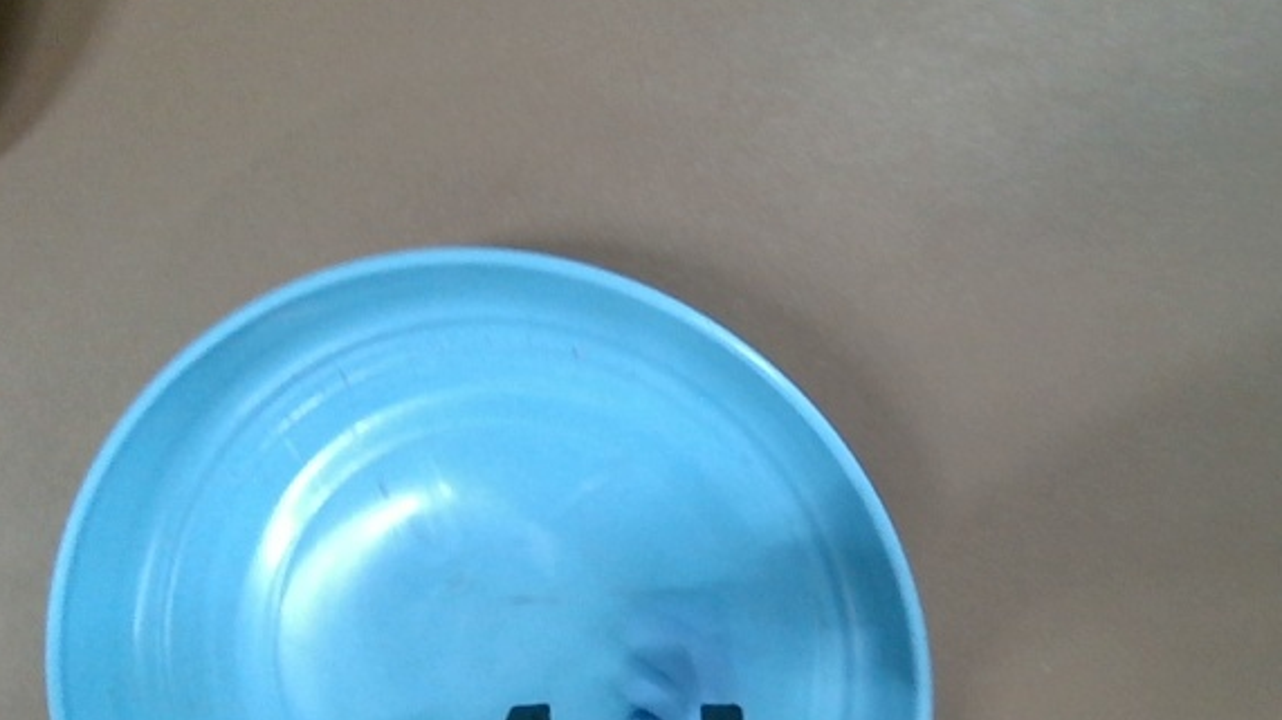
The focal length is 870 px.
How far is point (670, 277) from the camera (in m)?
0.206
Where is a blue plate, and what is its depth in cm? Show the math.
Pixel: (443, 487)
Edges: (66, 534), (928, 677)
Size in the image = sqrt((928 - 66)**2 + (677 - 534)**2) = 874 px
Real size ~ 19.2 cm
Depth = focal length * real size / size in the image = 870 * 19.2 / 874 = 19.1 cm
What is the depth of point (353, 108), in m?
0.206
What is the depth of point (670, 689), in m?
0.209
